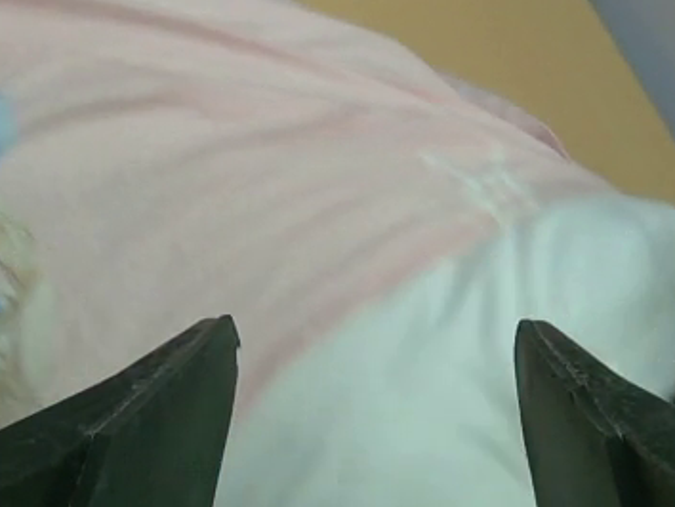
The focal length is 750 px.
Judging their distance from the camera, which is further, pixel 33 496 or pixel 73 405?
pixel 73 405

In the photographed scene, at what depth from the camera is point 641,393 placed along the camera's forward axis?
9.9 centimetres

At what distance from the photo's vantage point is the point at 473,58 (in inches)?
27.98

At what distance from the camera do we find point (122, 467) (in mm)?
95

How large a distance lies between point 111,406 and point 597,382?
67 millimetres

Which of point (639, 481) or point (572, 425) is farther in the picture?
point (572, 425)

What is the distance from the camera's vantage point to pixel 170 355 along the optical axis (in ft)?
0.41

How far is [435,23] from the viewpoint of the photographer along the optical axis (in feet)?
2.35

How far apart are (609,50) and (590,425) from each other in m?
0.79

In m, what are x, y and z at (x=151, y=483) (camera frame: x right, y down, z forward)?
(-0.026, 0.032, 0.105)

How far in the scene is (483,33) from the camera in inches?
28.83

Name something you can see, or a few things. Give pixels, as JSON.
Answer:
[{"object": "pillowcase", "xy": [132, 107]}]

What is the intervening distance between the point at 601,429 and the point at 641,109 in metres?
0.76

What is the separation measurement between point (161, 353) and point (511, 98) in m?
0.63

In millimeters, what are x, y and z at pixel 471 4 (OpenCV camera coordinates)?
(137, -253, 746)

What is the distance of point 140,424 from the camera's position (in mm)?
101

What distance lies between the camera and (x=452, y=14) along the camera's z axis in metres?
0.73

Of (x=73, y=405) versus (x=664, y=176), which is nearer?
(x=73, y=405)
